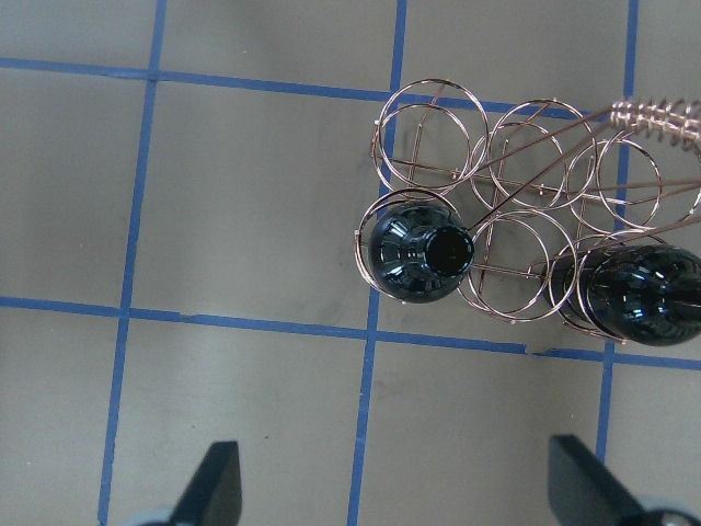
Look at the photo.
Prompt: i'm wondering: would 15 millimetres forward leave the fingertips short of the coiled handle? Write 1 for yes and 0 for no.
Response: 1

Prompt: If the coiled handle were picked up and set down at the bottle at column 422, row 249, which way would it have moved across the image: left or right?
Response: left

Prompt: In this photo, which way must the coiled handle travel vertically to reach the bottle: up or down?
Response: down

